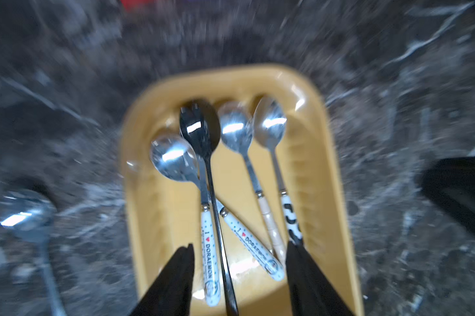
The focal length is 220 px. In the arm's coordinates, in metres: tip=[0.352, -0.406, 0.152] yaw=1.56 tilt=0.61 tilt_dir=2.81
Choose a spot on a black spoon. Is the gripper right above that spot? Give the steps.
Black spoon: pixel (212, 201)
Spot straight below the gripper: (209, 199)
Gap right in the picture ≈ 0.004 m
Gap up in the picture ≈ -0.002 m
Picture right, in the arm's axes = (cos(yaw), sin(yaw)) = (cos(1.56), sin(1.56)) = (0.011, 1.000)
Picture up, in the arm's axes = (-sin(yaw), cos(yaw)) = (-1.000, 0.011)
Move = gap right × picture right + gap up × picture up = 0.004 × (0.011, 1.000) + (-0.002) × (-1.000, 0.011) = (0.002, 0.004) m
Target = tip + move = (0.352, -0.406) + (0.002, 0.004) = (0.354, -0.402) m
Length of the move = √(0.002² + 0.004²) = 0.004 m
Lined up (within 0.02 m)? 0.004 < 0.02, so yes
